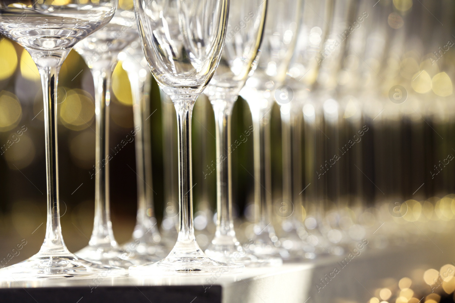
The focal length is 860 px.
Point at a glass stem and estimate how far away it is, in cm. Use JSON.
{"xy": [52, 160], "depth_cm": 47.0}
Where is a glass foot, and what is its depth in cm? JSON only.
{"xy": [185, 267], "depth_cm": 44.9}
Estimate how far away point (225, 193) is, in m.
0.521
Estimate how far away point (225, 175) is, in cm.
52.4
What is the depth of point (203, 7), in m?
0.445
